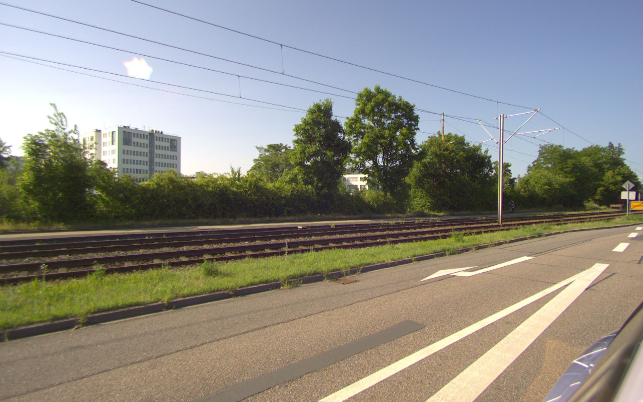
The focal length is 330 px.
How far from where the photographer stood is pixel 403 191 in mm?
32304

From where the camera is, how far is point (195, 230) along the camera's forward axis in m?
15.6

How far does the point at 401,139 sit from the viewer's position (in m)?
28.4

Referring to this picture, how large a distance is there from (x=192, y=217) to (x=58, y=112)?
27.9 feet

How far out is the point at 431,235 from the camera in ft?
45.6

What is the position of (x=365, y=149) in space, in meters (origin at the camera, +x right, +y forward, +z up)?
(4.43, 30.74, 4.23)

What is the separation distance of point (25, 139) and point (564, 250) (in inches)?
913

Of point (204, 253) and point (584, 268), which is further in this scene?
point (204, 253)

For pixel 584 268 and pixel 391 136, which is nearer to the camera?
pixel 584 268

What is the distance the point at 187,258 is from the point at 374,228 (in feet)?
38.6

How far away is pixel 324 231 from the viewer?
54.2 ft

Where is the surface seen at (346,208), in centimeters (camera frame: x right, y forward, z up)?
(253, 2865, -95)

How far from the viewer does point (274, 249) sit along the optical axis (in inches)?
439

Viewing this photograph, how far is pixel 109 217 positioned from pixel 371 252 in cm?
1573

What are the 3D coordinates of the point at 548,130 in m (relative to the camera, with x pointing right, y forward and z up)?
(14.43, 20.79, 4.00)

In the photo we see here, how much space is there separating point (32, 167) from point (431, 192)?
33.3m

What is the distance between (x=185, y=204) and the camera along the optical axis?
20360 millimetres

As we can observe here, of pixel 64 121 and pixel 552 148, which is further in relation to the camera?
pixel 552 148

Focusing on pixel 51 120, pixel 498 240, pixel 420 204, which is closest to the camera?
pixel 498 240

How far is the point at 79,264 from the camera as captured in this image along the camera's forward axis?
26.5 feet

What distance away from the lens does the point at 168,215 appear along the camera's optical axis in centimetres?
1999

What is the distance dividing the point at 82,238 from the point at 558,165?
2902 inches

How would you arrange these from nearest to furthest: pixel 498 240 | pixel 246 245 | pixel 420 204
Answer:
pixel 246 245 < pixel 498 240 < pixel 420 204
